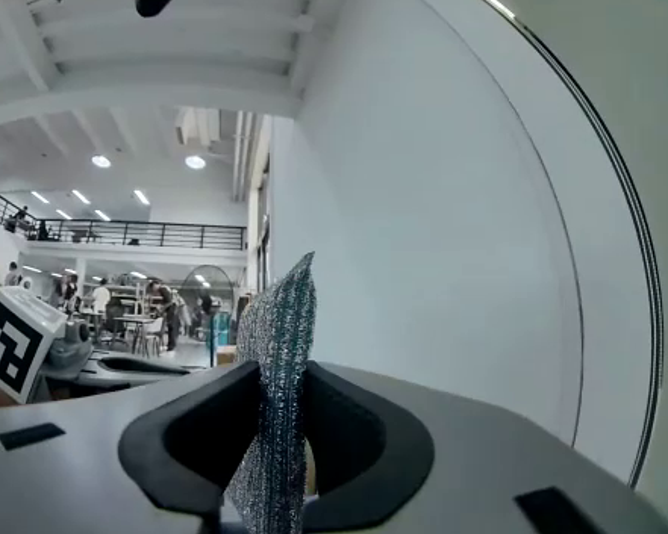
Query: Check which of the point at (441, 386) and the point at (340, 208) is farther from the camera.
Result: point at (340, 208)
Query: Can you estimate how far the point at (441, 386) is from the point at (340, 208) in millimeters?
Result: 731
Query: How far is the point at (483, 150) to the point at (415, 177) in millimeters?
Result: 194
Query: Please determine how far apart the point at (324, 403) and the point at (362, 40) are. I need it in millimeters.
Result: 1161
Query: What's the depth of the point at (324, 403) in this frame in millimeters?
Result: 87
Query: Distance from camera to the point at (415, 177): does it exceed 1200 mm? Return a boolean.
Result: False
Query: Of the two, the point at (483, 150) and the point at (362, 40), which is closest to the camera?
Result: point at (483, 150)
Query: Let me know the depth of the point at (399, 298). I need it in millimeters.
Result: 630
